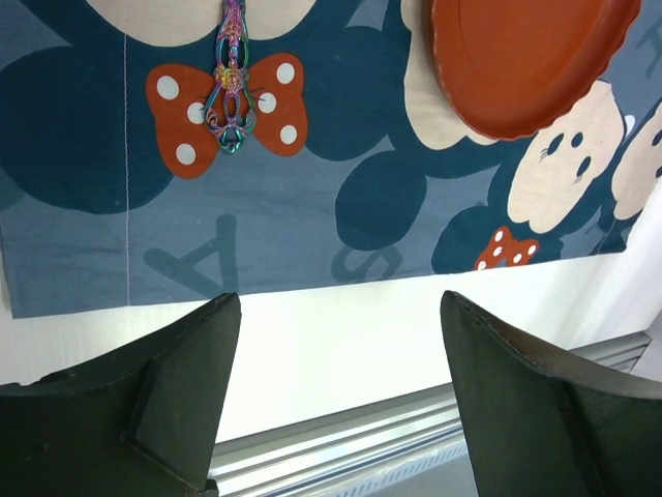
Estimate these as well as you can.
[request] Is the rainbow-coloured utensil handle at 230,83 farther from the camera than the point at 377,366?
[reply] No
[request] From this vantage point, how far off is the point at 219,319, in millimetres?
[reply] The point at 219,319 sits about 124mm away.
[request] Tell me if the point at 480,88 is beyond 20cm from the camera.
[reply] Yes
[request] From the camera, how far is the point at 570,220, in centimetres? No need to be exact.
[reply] The depth is 40cm.
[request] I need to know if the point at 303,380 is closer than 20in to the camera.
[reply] Yes
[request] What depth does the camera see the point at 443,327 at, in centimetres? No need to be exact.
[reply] Roughly 14cm from the viewpoint.
